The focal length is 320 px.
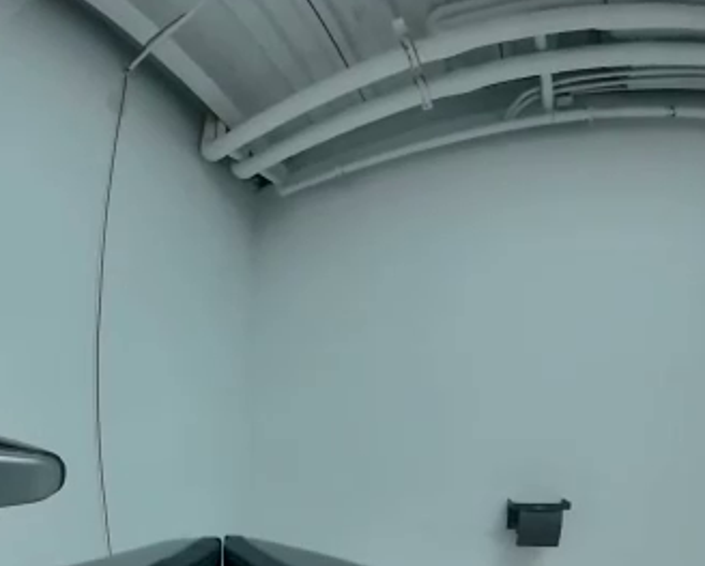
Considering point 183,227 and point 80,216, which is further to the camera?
point 183,227

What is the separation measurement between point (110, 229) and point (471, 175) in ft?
4.647

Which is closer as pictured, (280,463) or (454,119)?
(280,463)

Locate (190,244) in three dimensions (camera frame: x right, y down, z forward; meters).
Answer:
(-0.631, -0.184, 1.227)

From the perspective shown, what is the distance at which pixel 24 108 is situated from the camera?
26.17 inches

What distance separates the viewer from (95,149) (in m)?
0.895

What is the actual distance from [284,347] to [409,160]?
3.450ft

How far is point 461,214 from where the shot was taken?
4.683 ft

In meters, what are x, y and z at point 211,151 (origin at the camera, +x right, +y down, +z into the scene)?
(-0.596, -0.635, 1.430)

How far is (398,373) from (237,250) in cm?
93.4

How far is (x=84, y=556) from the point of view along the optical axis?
17.30 inches

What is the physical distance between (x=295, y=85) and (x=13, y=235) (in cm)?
147.7

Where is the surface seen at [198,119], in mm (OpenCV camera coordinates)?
(-697, -868, 1527)

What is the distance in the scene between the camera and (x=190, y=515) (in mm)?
835

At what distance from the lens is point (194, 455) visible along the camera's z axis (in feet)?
3.093

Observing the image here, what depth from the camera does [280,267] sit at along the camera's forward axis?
5.321ft

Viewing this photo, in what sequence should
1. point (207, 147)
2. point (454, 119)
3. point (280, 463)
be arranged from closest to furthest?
point (280, 463)
point (207, 147)
point (454, 119)

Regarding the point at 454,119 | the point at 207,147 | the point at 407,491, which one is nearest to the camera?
the point at 407,491

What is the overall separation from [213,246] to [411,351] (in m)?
0.929

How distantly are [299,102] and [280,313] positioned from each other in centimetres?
90.2

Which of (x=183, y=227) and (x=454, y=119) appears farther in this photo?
(x=454, y=119)

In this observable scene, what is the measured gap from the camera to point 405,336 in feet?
4.182

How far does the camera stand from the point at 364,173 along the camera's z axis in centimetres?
170.0
